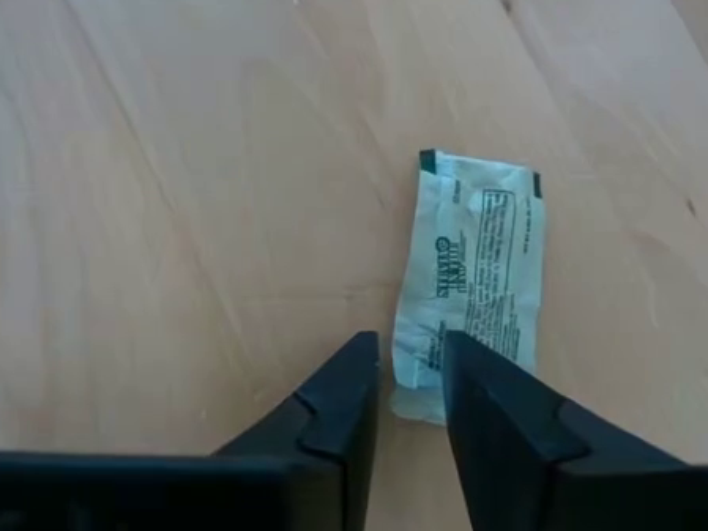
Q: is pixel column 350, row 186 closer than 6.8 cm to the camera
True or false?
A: false
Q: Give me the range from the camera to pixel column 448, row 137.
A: roughly 11.6 cm
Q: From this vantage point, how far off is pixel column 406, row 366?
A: roughly 10.4 cm
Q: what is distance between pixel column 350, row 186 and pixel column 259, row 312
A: roughly 3.3 cm
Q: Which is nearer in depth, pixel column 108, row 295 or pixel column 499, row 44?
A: pixel column 108, row 295
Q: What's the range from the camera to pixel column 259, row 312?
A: roughly 10.2 cm
